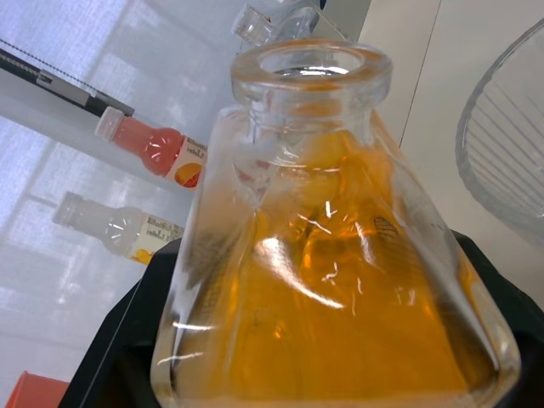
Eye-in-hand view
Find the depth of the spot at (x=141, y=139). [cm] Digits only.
39.6
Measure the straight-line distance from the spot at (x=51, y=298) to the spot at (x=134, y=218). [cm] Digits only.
27.9
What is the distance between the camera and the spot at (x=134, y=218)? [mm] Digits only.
419
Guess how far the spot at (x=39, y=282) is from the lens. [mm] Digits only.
551
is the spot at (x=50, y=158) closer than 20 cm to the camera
Nope.
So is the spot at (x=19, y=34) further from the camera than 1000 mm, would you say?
Nope.
